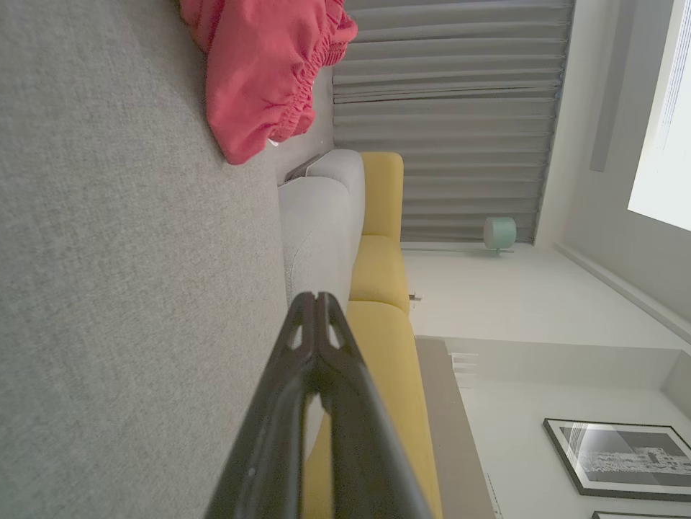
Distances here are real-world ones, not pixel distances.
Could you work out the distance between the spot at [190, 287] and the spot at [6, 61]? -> Around 12.2 centimeters.
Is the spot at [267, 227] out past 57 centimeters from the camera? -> no
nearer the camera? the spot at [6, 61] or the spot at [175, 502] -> Going with the spot at [6, 61].
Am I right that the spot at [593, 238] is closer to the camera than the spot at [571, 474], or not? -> no
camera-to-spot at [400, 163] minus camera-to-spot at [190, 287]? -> Looks like 276.7 centimeters.
